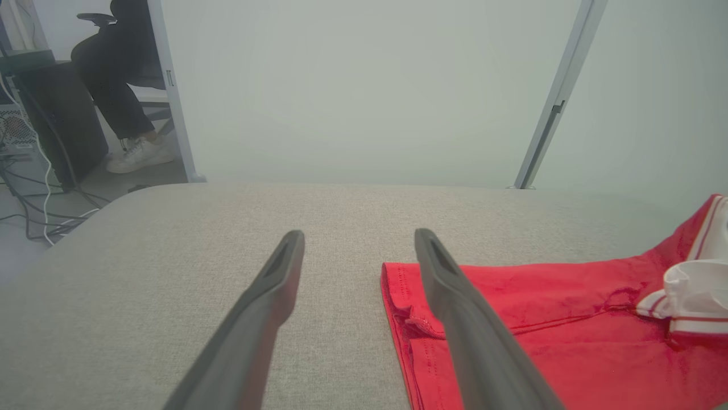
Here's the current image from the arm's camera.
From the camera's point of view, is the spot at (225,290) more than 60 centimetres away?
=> Nope.
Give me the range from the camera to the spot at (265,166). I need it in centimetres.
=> 77.5 centimetres.
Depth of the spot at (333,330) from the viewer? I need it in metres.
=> 0.241 metres.
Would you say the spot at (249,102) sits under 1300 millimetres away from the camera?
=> Yep.
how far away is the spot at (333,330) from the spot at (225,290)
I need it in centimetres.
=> 11.3 centimetres.
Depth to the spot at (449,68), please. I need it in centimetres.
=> 69.6 centimetres.
